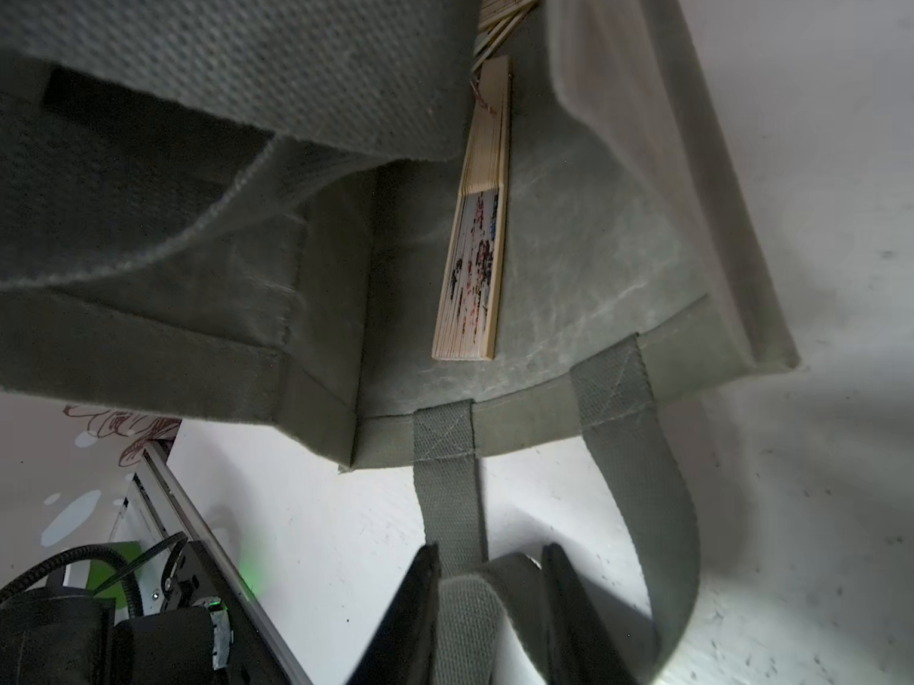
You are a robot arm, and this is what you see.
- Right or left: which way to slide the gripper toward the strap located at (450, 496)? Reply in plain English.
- Horizontally, the strap located at (450, 496) is offset from the gripper to the left.
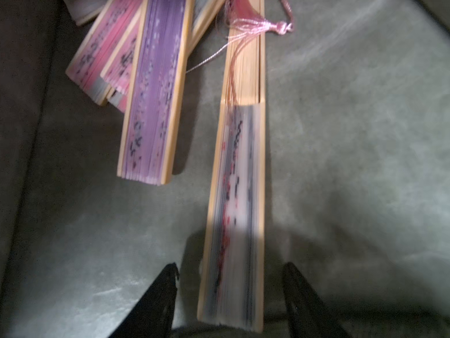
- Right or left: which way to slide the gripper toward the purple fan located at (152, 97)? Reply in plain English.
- Horizontally, the purple fan located at (152, 97) is offset from the gripper to the left.
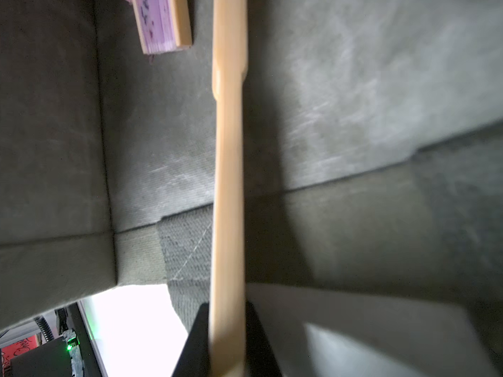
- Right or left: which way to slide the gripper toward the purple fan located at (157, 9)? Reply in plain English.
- Horizontally, the purple fan located at (157, 9) is offset from the gripper to the left.
